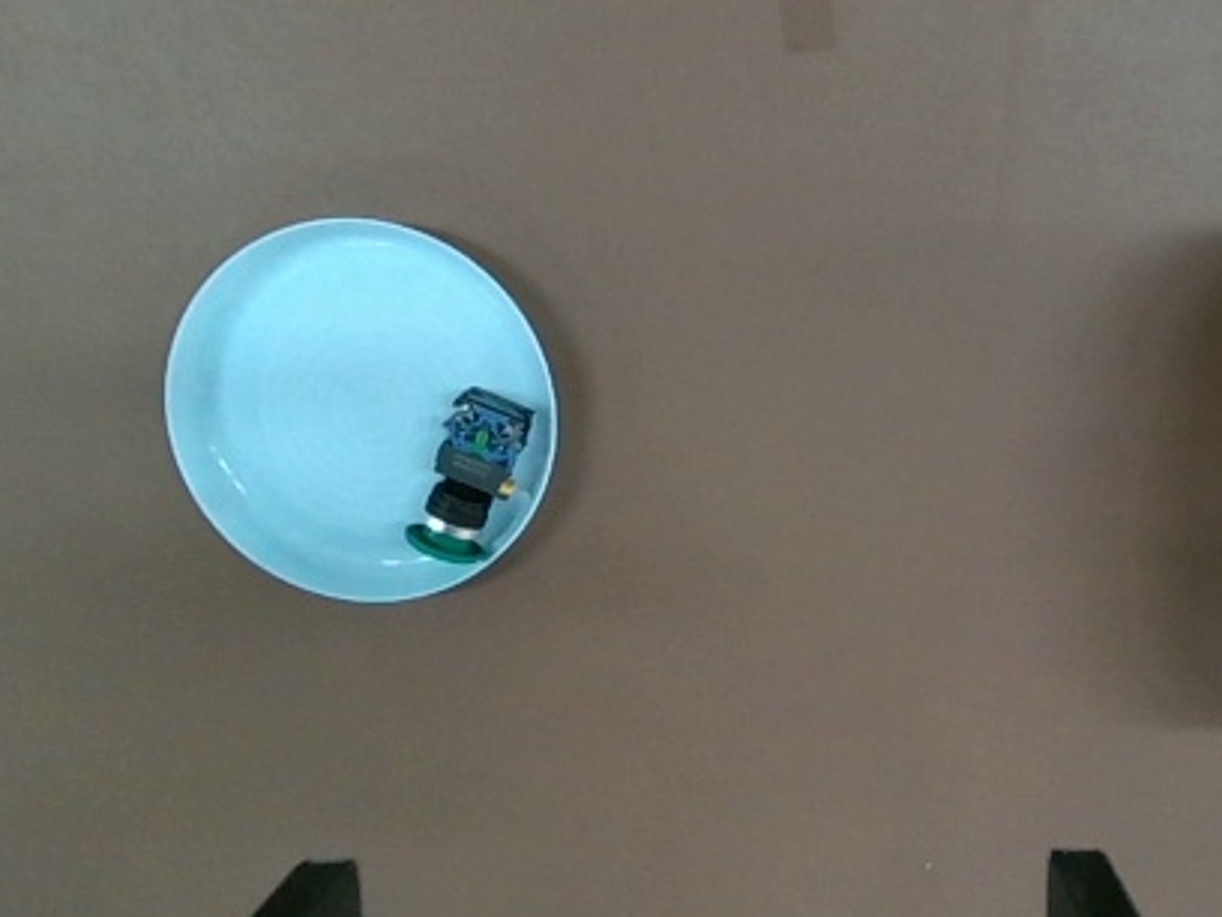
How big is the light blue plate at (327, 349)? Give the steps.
Real size: about 18.4 cm
Opposite edges: (166, 410), (555, 410)
Apparent size = 555 - 166 = 389 px
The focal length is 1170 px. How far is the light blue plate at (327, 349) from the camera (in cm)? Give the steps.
Distance = focal length * real size / apparent size = 1170 * 18.4 / 389 = 55.3 cm
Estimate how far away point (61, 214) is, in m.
0.545
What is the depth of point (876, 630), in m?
0.588
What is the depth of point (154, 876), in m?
0.617
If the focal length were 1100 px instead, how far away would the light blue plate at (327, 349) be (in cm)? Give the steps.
Distance = focal length * real size / apparent size = 1100 * 18.4 / 389 = 52.0 cm
